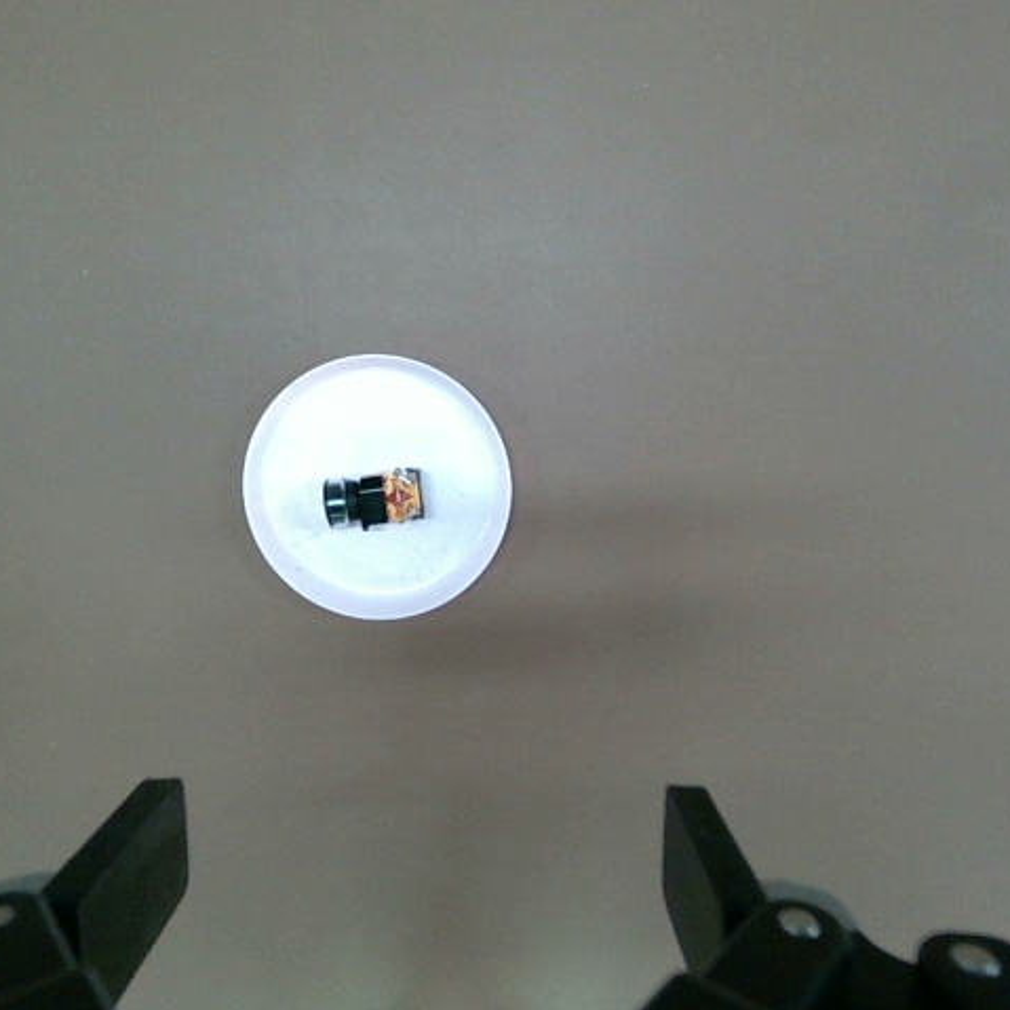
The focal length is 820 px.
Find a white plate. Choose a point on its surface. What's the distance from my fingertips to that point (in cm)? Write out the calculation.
Where the fingertips would meet: pixel (432, 806), depth ≈ 16.4 cm
White plate: pixel (357, 416), depth ≈ 57.3 cm
Forward = object depth - fingertip depth = 57.3 - 16.4 = 40.9 cm
Right of the fingertips ≈ -7.9 cm
Down from the fingertips ≈ -12.5 cm
Straight-line distance = sqrt(forward^2 + right^2 + down^2) = sqrt(40.9^2 + (-7.9)^2 + (-12.5)^2) = 43.5 cm
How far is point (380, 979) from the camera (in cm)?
64.3
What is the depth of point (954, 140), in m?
0.540
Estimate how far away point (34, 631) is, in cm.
59.7
